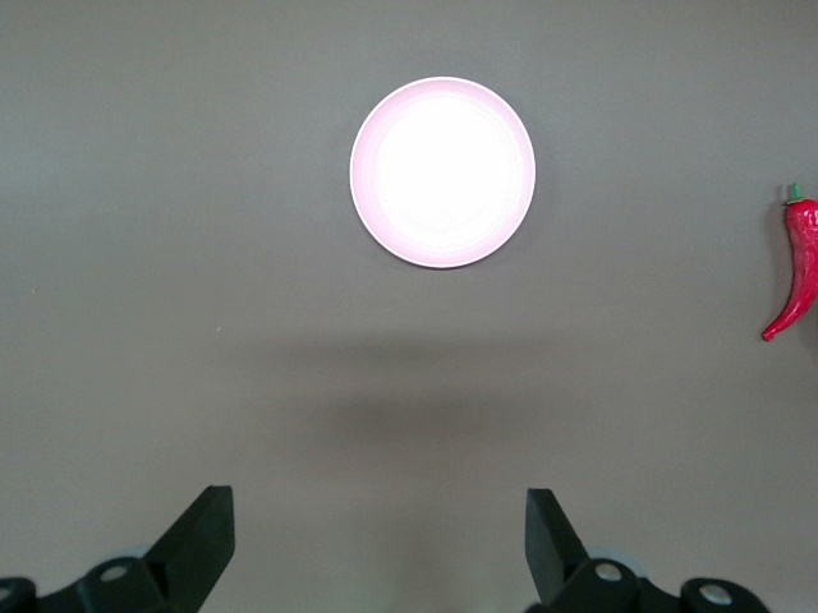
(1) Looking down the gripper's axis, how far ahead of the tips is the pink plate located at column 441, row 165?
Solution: ~39 centimetres.
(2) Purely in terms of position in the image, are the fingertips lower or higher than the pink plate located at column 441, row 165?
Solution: Lower.
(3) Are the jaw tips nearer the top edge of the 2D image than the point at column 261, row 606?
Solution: Yes.
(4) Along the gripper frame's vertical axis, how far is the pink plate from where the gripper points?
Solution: 19 centimetres up.
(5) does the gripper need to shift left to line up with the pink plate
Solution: No.
